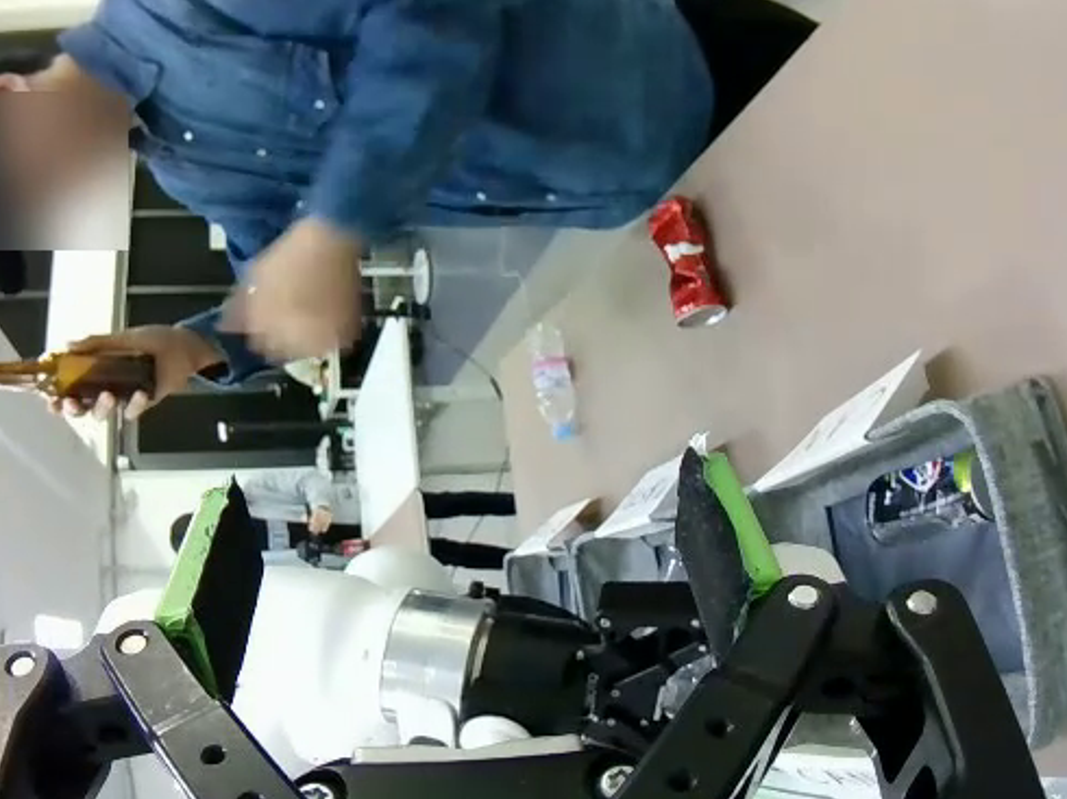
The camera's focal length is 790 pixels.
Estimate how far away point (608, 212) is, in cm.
89.6
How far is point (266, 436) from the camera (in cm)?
537.4
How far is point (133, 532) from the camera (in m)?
4.93
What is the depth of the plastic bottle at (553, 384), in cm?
120.5
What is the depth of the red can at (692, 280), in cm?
81.4
